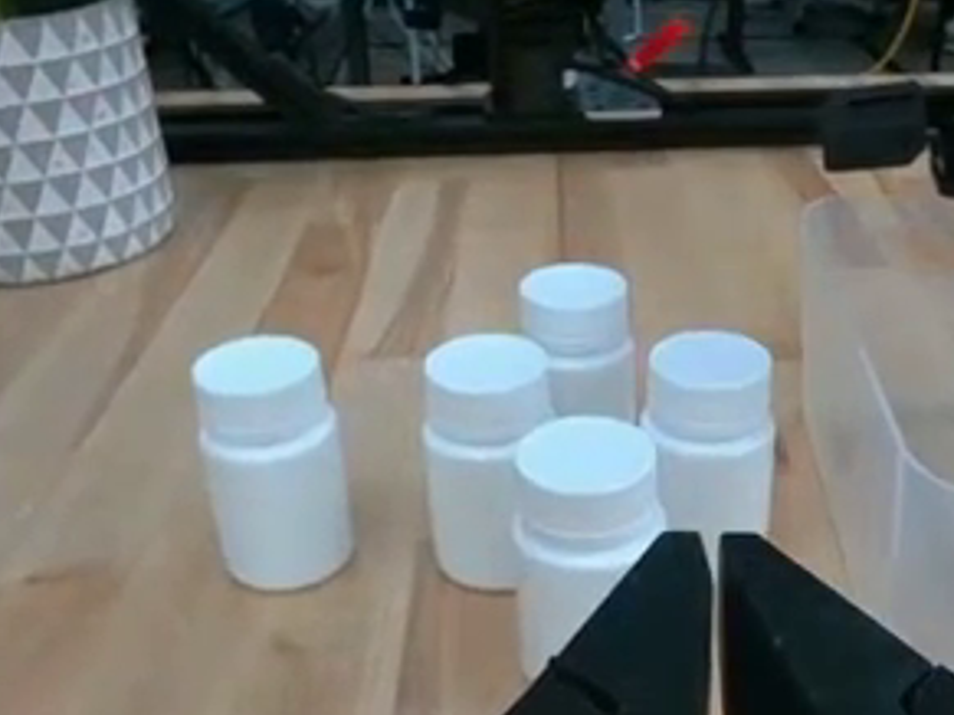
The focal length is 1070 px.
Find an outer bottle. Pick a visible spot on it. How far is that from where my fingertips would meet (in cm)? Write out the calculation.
Where the fingertips would meet: pixel (735, 592), depth ≈ 10.9 cm
Outer bottle: pixel (267, 418), depth ≈ 30.0 cm
Ahead = object depth − fingertip depth = 30.0 − 10.9 = 19.1 cm
Right of the fingertips ≈ -11.3 cm
Down from the fingertips ≈ -1.6 cm
Total distance = √(ahead² + right² + down²) = √(19.1² + (-11.3)² + (-1.6)²) = 22.2 cm
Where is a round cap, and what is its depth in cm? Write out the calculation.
Location: (486, 368)
Edge pixels: (429, 393), (546, 386)
Size in pixels = √((546 − 429)² + (393 − 386)²) = 117 px
Actual size ≈ 3.3 cm
Distance from the camera = focal length × actual size / size in pixels = 1070 × 3.3 / 117 = 30.2 cm
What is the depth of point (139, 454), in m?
0.40
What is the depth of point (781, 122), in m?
0.74
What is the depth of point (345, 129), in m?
0.71
